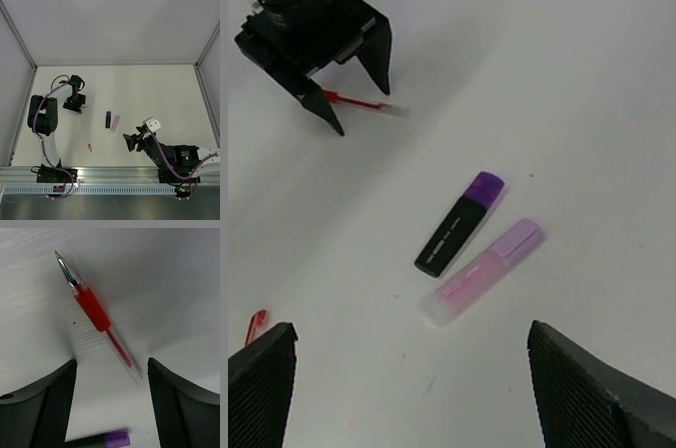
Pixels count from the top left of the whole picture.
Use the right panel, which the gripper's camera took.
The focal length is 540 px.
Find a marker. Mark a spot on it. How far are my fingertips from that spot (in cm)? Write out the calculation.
Where the fingertips would meet: at (409, 338), depth: about 14.9 cm
Marker: at (480, 271), depth: about 41.9 cm
Ahead = object depth - fingertip depth = 41.9 - 14.9 = 27.0 cm
Right of the fingertips: about 5.2 cm
Down from the fingertips: about -1.4 cm
Distance = sqrt(ahead^2 + right^2 + down^2) = sqrt(27.0^2 + 5.2^2 + (-1.4)^2) = 27.5 cm
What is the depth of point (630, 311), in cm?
40.0
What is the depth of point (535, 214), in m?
0.454
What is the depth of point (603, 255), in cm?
42.6
